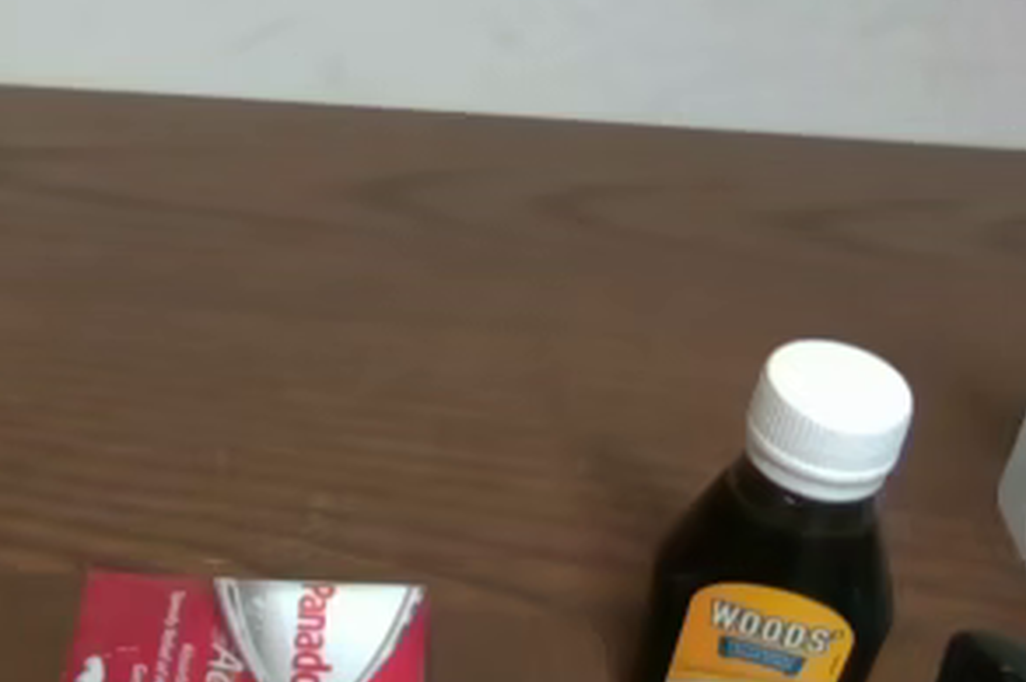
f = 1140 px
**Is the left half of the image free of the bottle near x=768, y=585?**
Yes

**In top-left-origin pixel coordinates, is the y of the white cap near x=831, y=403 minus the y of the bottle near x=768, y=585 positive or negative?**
Negative

